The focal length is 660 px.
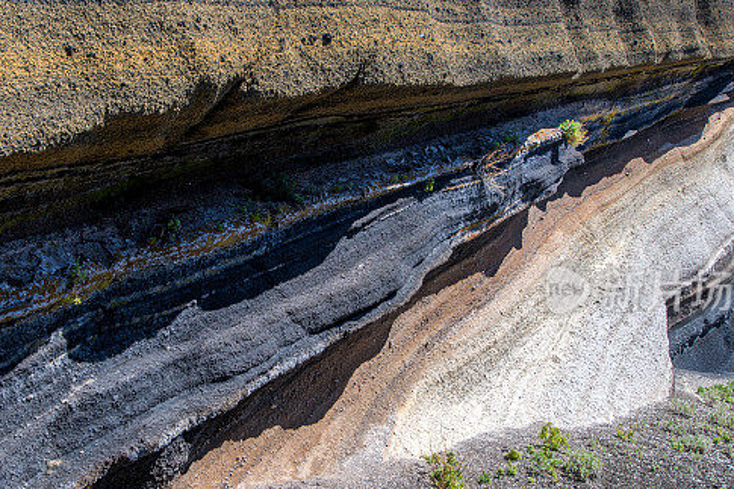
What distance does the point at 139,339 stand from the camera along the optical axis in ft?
12.3

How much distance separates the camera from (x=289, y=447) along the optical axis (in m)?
4.71

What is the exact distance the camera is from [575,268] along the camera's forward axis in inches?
295

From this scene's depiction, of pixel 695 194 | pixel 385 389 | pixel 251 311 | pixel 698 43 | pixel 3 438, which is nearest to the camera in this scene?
pixel 3 438

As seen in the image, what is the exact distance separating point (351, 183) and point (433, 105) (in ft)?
2.87

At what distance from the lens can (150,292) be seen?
12.3 feet

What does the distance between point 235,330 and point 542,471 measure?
97.8 inches

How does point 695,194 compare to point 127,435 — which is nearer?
point 127,435

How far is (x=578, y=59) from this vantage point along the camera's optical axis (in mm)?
5839

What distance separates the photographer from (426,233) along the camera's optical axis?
5.36 m

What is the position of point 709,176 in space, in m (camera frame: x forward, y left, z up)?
(9.47, -4.41, 0.86)

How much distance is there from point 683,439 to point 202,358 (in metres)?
4.21

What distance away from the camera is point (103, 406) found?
140 inches

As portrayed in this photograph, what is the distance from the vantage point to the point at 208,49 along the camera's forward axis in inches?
127

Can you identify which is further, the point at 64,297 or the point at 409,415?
the point at 409,415

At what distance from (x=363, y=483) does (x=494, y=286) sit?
111 inches

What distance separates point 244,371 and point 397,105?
2091 mm

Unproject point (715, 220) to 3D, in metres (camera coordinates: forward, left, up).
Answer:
(9.21, -4.38, 0.28)

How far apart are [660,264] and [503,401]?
3371mm

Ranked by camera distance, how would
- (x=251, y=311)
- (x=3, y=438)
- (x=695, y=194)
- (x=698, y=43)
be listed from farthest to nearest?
1. (x=695, y=194)
2. (x=698, y=43)
3. (x=251, y=311)
4. (x=3, y=438)

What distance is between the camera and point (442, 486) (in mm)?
4418

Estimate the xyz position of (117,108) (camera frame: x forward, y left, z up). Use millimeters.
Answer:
(2923, 1137, 620)

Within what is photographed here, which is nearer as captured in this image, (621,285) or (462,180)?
(462,180)
